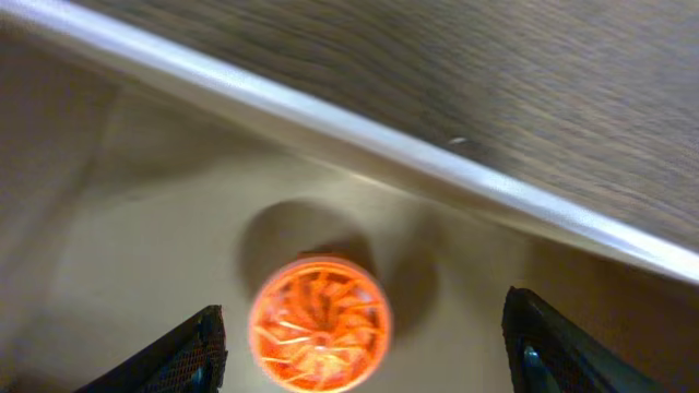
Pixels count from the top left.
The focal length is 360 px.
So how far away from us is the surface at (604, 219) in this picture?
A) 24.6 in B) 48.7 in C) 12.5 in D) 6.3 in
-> D
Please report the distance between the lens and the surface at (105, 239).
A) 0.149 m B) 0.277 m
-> A
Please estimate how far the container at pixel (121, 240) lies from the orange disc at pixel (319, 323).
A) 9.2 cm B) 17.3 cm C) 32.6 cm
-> A
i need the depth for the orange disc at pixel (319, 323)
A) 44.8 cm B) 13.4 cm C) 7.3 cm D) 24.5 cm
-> B
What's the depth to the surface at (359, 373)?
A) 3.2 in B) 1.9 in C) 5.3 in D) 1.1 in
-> C
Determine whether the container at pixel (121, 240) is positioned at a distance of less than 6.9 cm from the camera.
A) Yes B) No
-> B
